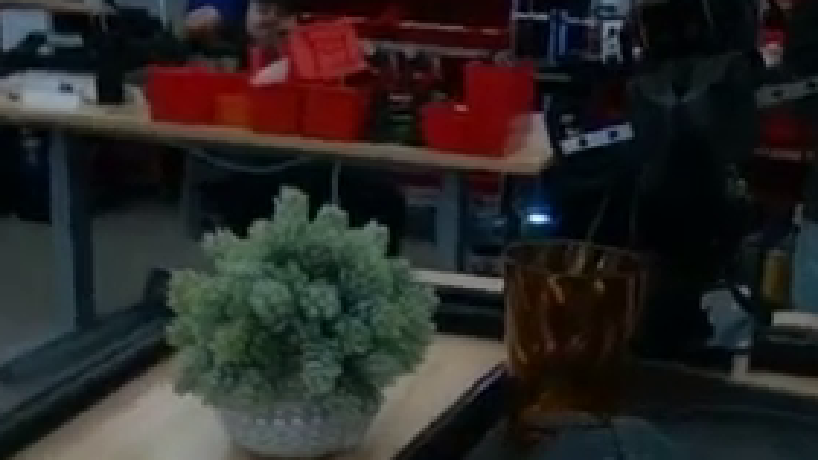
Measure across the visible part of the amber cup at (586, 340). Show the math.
True size ≈ 7.7 cm
Edges: (507, 340), (630, 340)
Size in pixels = 630 − 507 = 123 px
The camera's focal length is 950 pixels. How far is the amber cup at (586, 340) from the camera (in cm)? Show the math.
Distance from the camera = focal length × true size / size in pixels = 950 × 7.7 / 123 = 59.5 cm
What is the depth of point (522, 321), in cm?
59.3
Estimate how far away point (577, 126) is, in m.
0.599
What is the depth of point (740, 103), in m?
0.554
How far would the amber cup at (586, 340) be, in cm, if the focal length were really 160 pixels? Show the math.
Distance from the camera = focal length × true size / size in pixels = 160 × 7.7 / 123 = 10.0 cm
